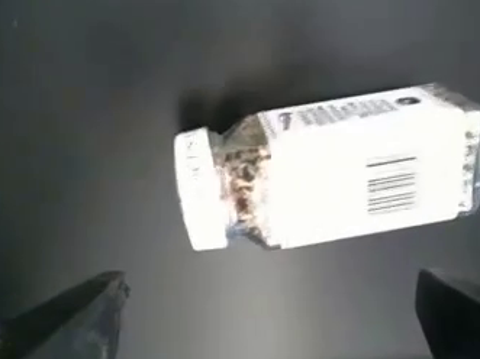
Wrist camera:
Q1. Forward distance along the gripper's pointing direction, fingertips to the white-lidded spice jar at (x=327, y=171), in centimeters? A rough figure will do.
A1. 7

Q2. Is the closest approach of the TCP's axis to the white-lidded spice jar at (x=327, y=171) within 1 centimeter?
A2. No

